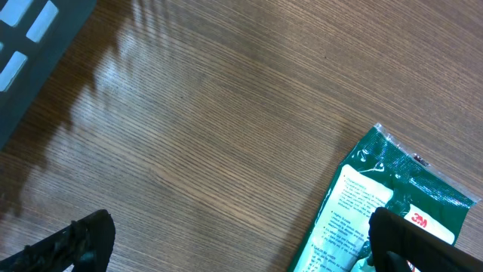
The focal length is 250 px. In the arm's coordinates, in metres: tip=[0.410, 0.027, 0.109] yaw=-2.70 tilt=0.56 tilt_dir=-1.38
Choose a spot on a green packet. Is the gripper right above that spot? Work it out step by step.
Green packet: pixel (385, 177)
Going straight down, the gripper lands at: (220, 186)
Offset right in the image: about 0.152 m
Offset up in the image: about 0.006 m
Image right, in the arm's axes = (cos(yaw), sin(yaw)) = (cos(-2.70), sin(-2.70)) = (-0.904, -0.427)
Image up, in the arm's axes = (-sin(yaw), cos(yaw)) = (0.427, -0.904)
Move = offset right * image right + offset up * image up = 0.152 * (-0.904, -0.427) + 0.006 * (0.427, -0.904) = (-0.135, -0.070) m
Goal = tip + move = (0.410, 0.027) + (-0.135, -0.070) = (0.275, -0.043) m
Distance to move = sqrt((-0.135)^2 + (-0.070)^2) = 0.152 m
Lined up (within 0.02 m)? 0.152 >= 0.02, so no
